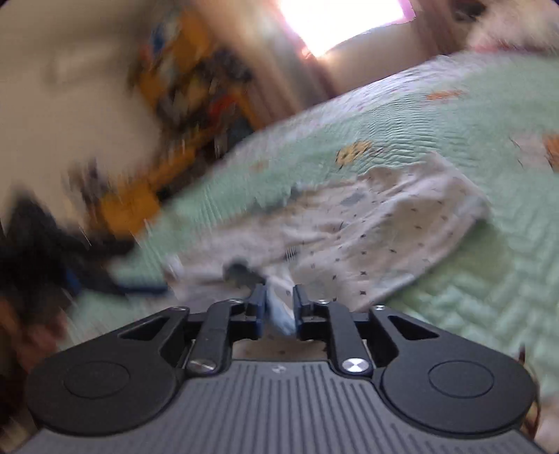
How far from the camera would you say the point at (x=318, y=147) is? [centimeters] About 65.1 cm.
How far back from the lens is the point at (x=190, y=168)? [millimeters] About 2387 mm.
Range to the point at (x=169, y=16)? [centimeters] About 169.8 cm.
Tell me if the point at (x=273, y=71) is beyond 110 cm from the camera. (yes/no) Yes.
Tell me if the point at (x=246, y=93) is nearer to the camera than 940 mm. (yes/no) No.
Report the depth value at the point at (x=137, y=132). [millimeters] About 2220 mm.
